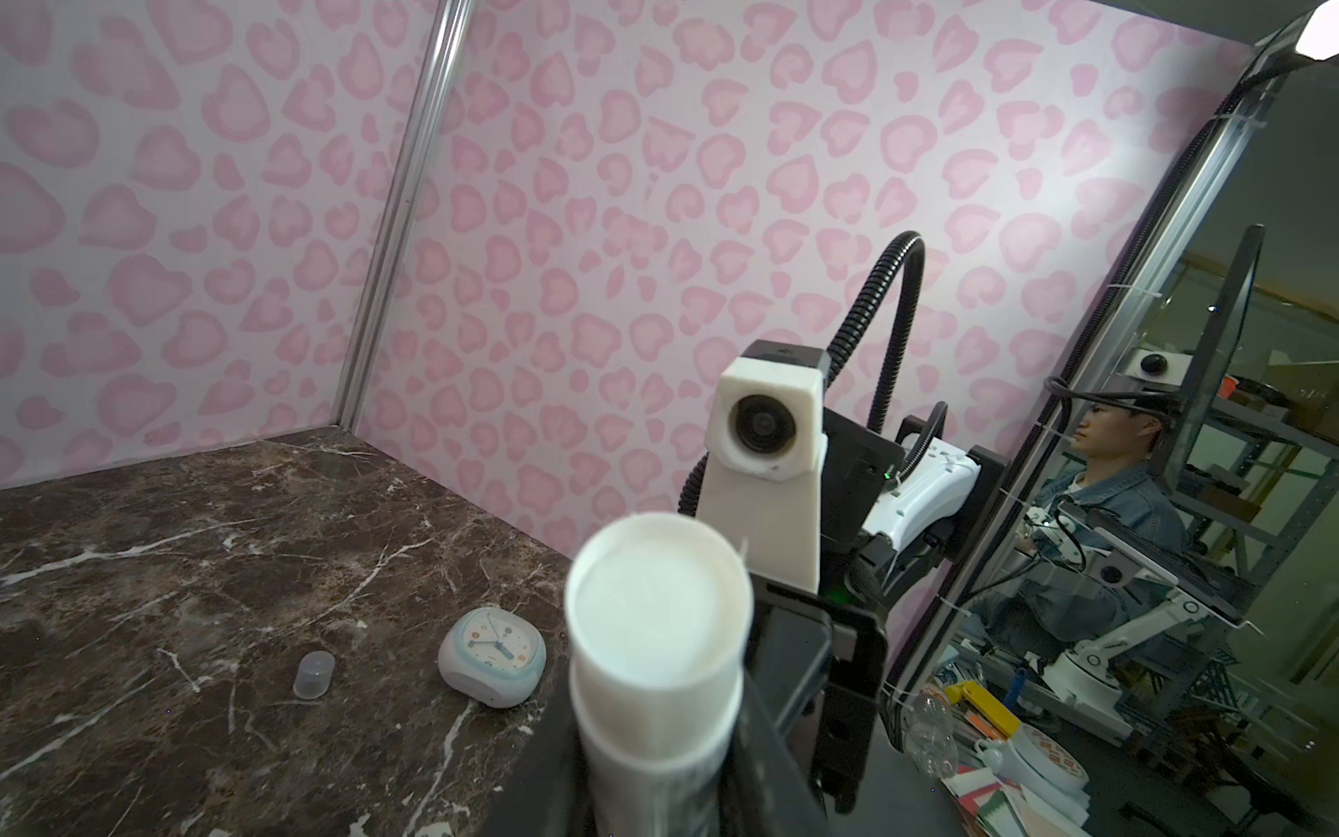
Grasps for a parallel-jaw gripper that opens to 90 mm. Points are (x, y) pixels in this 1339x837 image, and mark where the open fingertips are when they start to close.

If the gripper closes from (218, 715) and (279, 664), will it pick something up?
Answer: No

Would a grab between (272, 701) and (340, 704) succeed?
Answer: No

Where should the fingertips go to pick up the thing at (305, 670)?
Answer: [[279, 681], [344, 683]]

